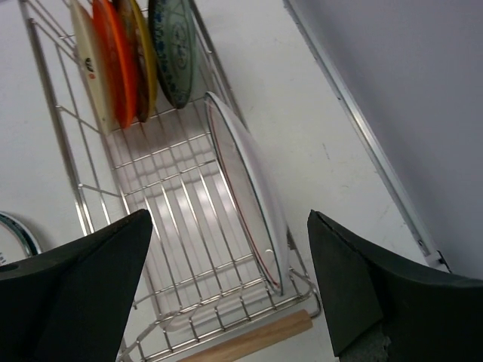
How far across, left or right, is the teal plate at x=170, y=19 from the jaws in cm? Roughly is fine. Spell it out.

Left eight centimetres

remaining end effector advance to the teal plate at x=170, y=19 in cm? Roughly is fine. Spell it out.

Thirty centimetres

Lateral offset direction of the dish rack at x=204, y=288 relative to the TCP: left or right?

Left

Suppose you drive the end effector forward by 2.7 centimetres. Would you still come up short of the dish rack at x=204, y=288? Answer yes or no.

Yes

